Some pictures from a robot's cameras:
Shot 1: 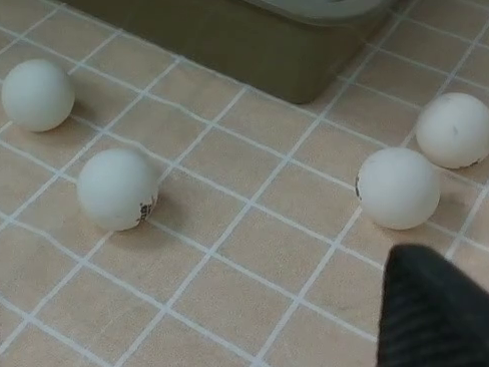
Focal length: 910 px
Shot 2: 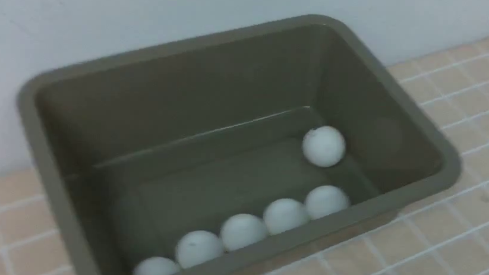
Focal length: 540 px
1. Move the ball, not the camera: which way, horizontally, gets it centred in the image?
Left.
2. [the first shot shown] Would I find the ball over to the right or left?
Right.
